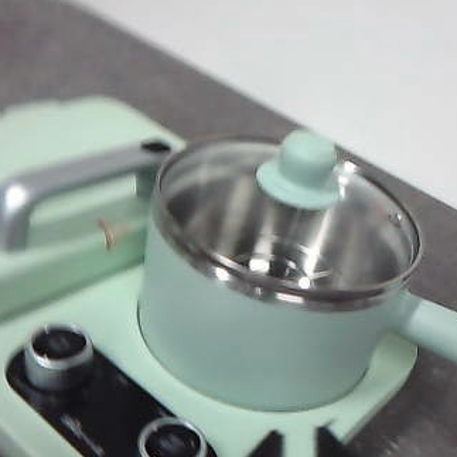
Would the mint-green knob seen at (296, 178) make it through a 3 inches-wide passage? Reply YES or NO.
YES
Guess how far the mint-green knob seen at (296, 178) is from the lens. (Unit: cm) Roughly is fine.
roughly 34 centimeters
